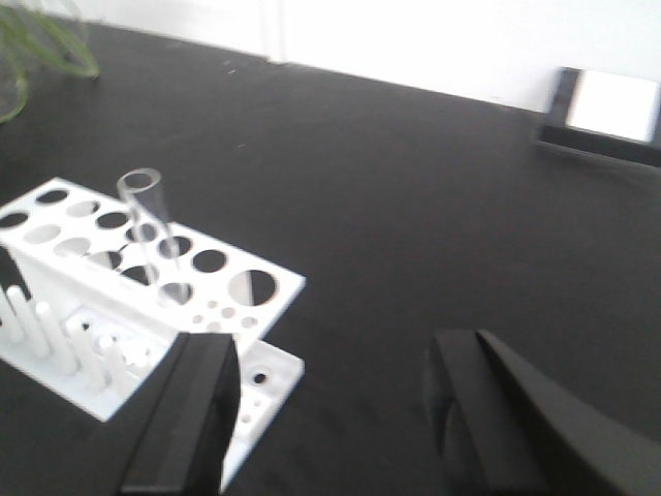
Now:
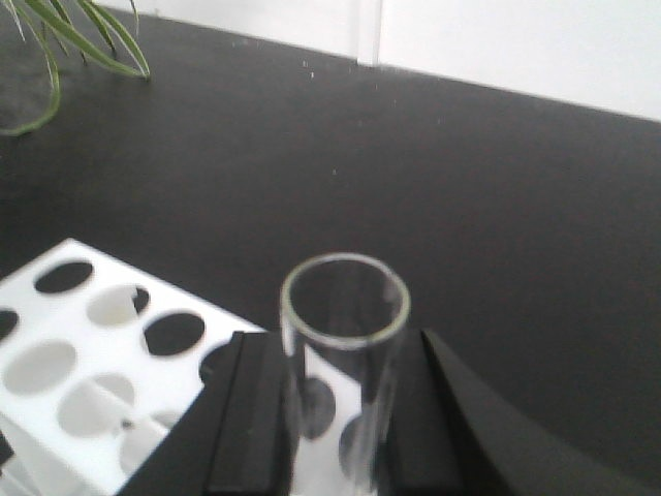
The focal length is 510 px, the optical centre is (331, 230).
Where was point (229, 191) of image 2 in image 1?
[161, 160]
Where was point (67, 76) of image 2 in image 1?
[28, 79]
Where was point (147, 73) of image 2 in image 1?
[95, 74]
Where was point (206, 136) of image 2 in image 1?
[144, 122]
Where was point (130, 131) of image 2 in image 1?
[84, 120]
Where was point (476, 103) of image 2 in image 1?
[357, 92]
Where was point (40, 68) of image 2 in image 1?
[6, 72]
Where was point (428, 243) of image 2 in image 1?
[299, 188]
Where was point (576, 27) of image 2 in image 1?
[421, 33]
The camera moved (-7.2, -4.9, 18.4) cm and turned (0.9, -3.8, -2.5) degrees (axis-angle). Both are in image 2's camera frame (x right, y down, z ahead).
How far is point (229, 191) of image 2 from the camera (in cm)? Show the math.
Match in image 1: (161, 160)
Lens distortion: small
Without the rotation = (161, 160) rotated by (-0.9, 3.8, 2.5) degrees = (201, 163)
Parallax in x = 201 - 229 = -28 px
Pixels from centre = 201 - 331 = -130 px
Depth = (focal length × move right - pixels from centre × move ahead) / parallax = (510 × (-7.2) - (-130) × 18.4) / (-28) = (-3672 - (-2392)) / (-28) = -1280 / (-28) = 45.7 cm
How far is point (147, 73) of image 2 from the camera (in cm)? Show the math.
Match in image 1: (95, 74)
Lens distortion: small
Without the rotation = (95, 74) rotated by (-0.9, 3.8, 2.5) degrees = (142, 78)
Parallax in x = 142 - 147 = -5 px, too small to triangulate
Depth ≈ 65.9 cm
